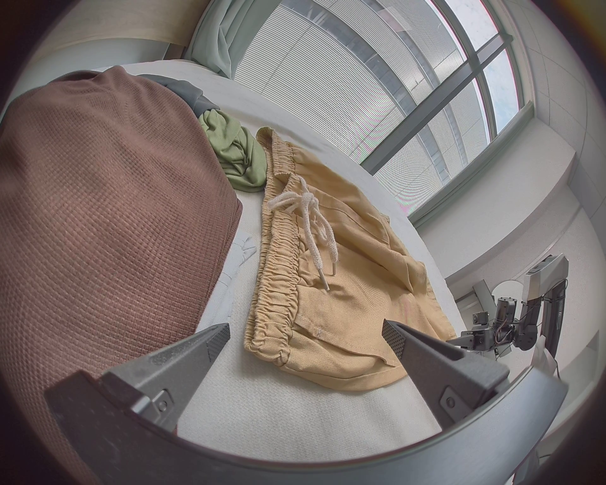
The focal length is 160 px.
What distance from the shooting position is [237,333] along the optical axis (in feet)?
0.314

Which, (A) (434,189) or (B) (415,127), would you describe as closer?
(B) (415,127)

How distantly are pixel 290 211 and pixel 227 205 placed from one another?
0.063 m

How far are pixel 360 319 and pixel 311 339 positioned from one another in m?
0.074

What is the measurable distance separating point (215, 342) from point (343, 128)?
1.402 metres

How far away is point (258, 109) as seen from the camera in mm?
402

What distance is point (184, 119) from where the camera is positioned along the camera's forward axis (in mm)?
118

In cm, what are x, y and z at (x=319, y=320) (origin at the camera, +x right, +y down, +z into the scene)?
(1.3, 6.2, 12.3)

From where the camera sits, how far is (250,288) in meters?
0.121

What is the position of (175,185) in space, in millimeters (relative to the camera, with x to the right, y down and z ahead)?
(-89, -40, 93)

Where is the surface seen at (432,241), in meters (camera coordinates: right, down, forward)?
(1.556, -0.017, 1.653)

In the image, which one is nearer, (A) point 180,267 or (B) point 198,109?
(A) point 180,267

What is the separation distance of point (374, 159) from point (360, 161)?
0.132 m

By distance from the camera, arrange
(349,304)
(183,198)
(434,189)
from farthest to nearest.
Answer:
(434,189) → (349,304) → (183,198)

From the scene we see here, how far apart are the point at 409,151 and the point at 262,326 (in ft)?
5.647

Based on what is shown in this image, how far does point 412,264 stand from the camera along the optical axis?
249 millimetres

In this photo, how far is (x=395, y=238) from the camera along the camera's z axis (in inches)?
11.52

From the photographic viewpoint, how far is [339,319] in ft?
0.455

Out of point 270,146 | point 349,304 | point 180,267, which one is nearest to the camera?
point 180,267

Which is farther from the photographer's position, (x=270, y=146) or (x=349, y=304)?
(x=270, y=146)

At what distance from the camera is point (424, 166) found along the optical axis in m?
1.319

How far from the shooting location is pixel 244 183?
0.557 ft

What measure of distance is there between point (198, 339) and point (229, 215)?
0.315 feet
